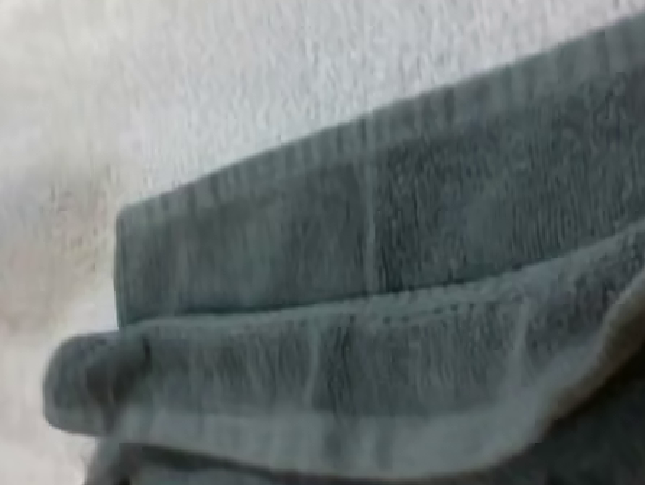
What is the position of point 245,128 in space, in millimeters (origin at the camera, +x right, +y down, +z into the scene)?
(-29, -43, 333)

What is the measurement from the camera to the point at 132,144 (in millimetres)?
384

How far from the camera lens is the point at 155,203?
368 mm

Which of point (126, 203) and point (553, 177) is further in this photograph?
point (126, 203)

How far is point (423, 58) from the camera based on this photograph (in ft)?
0.909

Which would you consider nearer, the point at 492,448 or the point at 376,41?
the point at 492,448

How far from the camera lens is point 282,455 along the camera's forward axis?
281mm

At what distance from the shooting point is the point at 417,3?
0.280 meters

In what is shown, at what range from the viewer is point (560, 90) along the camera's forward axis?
0.245 m

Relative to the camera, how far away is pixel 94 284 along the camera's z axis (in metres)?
0.401

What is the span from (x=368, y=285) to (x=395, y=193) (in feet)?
0.100

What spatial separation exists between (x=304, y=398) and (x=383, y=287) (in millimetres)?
44

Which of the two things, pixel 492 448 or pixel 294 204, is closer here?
pixel 492 448

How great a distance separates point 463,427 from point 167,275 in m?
0.159

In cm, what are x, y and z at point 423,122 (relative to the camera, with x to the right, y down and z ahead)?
(3.1, -3.7, 27.4)

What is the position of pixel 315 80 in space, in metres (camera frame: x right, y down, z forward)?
(-0.002, -0.056, 0.309)

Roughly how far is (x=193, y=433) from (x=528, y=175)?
0.154m

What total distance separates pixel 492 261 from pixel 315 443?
7.9 centimetres

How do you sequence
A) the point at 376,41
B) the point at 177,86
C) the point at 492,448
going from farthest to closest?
the point at 177,86
the point at 376,41
the point at 492,448

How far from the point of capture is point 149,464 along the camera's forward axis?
34.9 cm

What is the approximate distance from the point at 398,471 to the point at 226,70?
171mm

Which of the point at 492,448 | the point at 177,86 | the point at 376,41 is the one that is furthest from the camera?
the point at 177,86

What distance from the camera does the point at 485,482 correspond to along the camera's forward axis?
24.5cm
